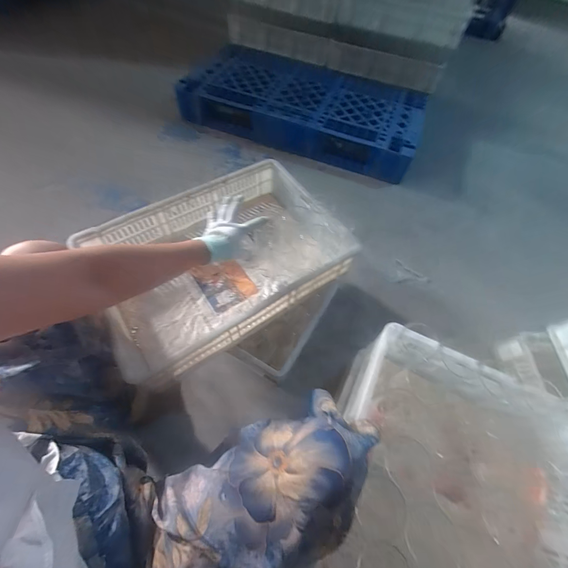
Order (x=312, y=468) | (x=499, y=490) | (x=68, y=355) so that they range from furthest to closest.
1. (x=499, y=490)
2. (x=68, y=355)
3. (x=312, y=468)

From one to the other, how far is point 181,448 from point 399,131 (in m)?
1.573

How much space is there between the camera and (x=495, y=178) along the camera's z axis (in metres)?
1.570

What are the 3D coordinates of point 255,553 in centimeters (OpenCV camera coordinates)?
(-3.2, 30.3, 31.4)

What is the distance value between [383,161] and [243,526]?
1.395 m

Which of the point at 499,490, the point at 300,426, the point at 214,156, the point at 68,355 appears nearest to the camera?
the point at 300,426

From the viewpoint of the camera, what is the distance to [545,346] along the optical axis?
32.87 inches

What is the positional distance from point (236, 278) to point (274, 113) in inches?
38.13

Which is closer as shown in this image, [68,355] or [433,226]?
[68,355]

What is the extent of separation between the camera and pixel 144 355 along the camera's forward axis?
0.643 metres

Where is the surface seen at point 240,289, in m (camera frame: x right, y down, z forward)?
(-0.117, 0.015, 0.739)

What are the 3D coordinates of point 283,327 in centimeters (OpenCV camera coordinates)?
(-0.1, 11.3, 73.1)

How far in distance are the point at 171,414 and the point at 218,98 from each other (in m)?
1.384

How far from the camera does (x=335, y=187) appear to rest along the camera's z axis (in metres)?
1.293

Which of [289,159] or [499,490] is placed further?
[289,159]

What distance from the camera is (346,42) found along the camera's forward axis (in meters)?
1.470

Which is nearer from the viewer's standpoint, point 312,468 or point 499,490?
point 312,468

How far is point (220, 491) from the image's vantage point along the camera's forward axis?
1.193 feet

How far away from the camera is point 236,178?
811mm

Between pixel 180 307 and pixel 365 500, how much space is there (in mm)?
579

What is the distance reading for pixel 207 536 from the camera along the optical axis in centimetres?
33.5

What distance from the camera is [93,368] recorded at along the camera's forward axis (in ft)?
1.575

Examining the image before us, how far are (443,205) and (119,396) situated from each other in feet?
5.025
